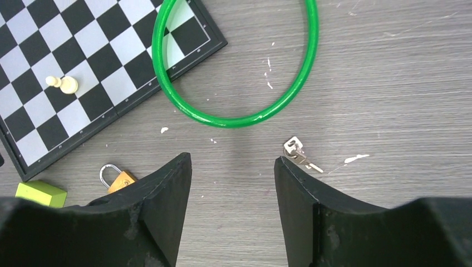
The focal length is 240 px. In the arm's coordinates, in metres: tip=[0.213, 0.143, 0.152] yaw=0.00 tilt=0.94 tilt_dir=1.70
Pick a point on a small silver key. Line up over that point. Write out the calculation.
Small silver key: at (294, 152)
Going straight down, the gripper lands at: (255, 153)
Error right in the image ~ 0.046 m
Error up in the image ~ 0.002 m
Image right, in the arm's axes = (cos(yaw), sin(yaw)) = (cos(0.00), sin(0.00)) = (1.000, 0.000)
Image up, in the arm's axes = (-sin(yaw), cos(yaw)) = (0.000, 1.000)
Move = error right * image right + error up * image up = 0.046 * (1.000, 0.000) + 0.002 * (0.000, 1.000) = (0.046, 0.002) m
Target = tip + move = (0.213, 0.143) + (0.046, 0.002) = (0.259, 0.145) m
Length of the move = sqrt(0.046**2 + 0.002**2) = 0.046 m
Lined up before moving (within 0.02 m)? 0.046 >= 0.02, so no
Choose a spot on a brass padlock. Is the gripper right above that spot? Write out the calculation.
Brass padlock: at (125, 178)
Going straight down, the gripper lands at: (255, 153)
Error right in the image ~ -0.162 m
Error up in the image ~ -0.033 m
Image right, in the arm's axes = (cos(yaw), sin(yaw)) = (cos(0.00), sin(0.00)) = (1.000, 0.000)
Image up, in the arm's axes = (-sin(yaw), cos(yaw)) = (0.000, 1.000)
Move = error right * image right + error up * image up = -0.162 * (1.000, 0.000) + (-0.033) * (0.000, 1.000) = (-0.162, -0.033) m
Target = tip + move = (0.213, 0.143) + (-0.162, -0.033) = (0.051, 0.110) m
Length of the move = sqrt((-0.162)**2 + (-0.033)**2) = 0.165 m
Lined up (within 0.02 m)? 0.165 >= 0.02, so no
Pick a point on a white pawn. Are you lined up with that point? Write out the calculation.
White pawn: at (68, 83)
Going straight down, the gripper lands at: (255, 153)
Error right in the image ~ -0.225 m
Error up in the image ~ 0.084 m
Image right, in the arm's axes = (cos(yaw), sin(yaw)) = (cos(0.00), sin(0.00)) = (1.000, 0.000)
Image up, in the arm's axes = (-sin(yaw), cos(yaw)) = (0.000, 1.000)
Move = error right * image right + error up * image up = -0.225 * (1.000, 0.000) + 0.084 * (0.000, 1.000) = (-0.225, 0.084) m
Target = tip + move = (0.213, 0.143) + (-0.225, 0.084) = (-0.012, 0.227) m
Length of the move = sqrt((-0.225)**2 + 0.084**2) = 0.240 m
Lined up (within 0.02 m)? 0.240 >= 0.02, so no
